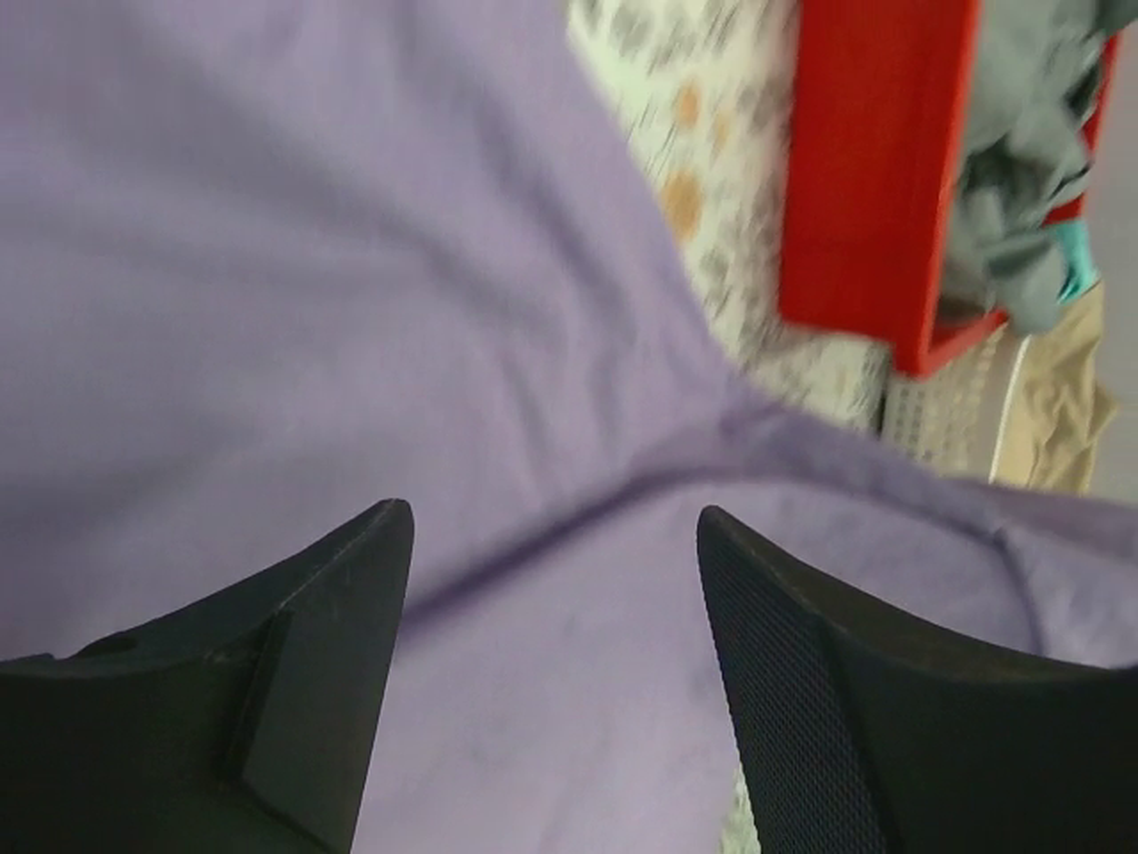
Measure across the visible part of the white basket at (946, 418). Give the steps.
Real size ~ 8.3 cm
Edges: (890, 382), (1009, 411)
Apparent size = sqrt((1009 - 890)**2 + (411 - 382)**2) = 122 px
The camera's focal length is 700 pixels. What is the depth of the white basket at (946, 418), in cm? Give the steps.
Depth = focal length * real size / apparent size = 700 * 8.3 / 122 = 47.6 cm
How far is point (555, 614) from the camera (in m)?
0.278
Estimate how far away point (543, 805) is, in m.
0.297
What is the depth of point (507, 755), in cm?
27.2
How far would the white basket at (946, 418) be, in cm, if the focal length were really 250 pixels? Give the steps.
Depth = focal length * real size / apparent size = 250 * 8.3 / 122 = 17.0 cm
